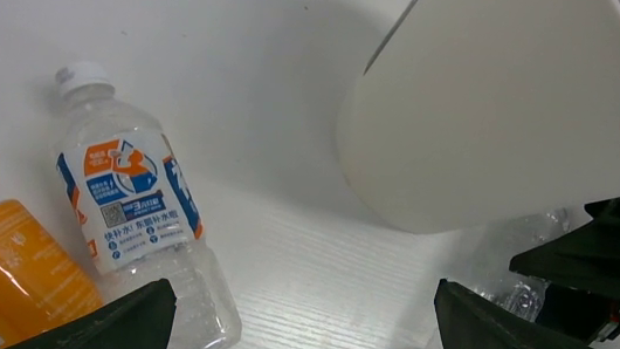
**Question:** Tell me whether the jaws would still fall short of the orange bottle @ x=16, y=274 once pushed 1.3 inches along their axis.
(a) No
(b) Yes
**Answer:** b

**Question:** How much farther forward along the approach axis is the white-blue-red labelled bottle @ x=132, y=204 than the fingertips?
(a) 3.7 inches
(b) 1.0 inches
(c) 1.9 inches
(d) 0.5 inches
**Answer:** a

